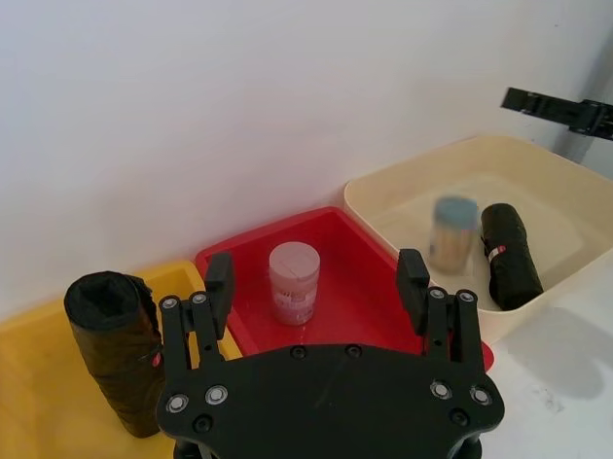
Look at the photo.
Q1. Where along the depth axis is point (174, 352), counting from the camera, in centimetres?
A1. 13.3 cm

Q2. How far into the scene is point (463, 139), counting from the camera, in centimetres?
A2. 60.6 cm

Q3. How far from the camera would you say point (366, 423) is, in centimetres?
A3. 10.0 cm

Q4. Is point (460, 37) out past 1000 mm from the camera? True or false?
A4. false

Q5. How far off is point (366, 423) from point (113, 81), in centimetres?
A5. 28.1 cm

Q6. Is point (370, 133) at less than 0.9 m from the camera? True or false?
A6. true

